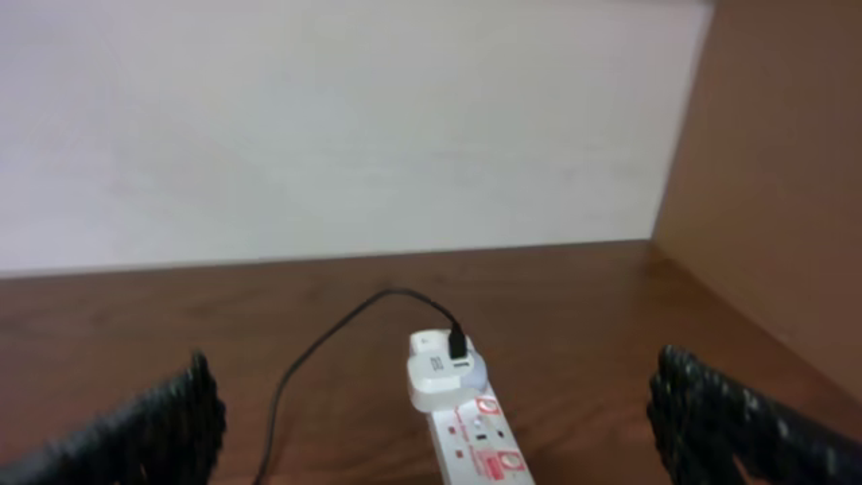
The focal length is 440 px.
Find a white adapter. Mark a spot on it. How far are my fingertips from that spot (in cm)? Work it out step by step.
Where the fingertips would meet: at (426, 401), depth ≈ 9.5 cm
White adapter: at (447, 381), depth ≈ 36.7 cm
Ahead = object depth - fingertip depth = 36.7 - 9.5 = 27.2 cm
Right of the fingertips ≈ 1.8 cm
Down from the fingertips ≈ 8.4 cm
Distance = √(ahead² + right² + down²) = √(27.2² + 1.8² + 8.4²) = 28.5 cm
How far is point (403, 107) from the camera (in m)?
0.553
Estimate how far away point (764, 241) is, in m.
0.523
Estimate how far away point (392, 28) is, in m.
0.508
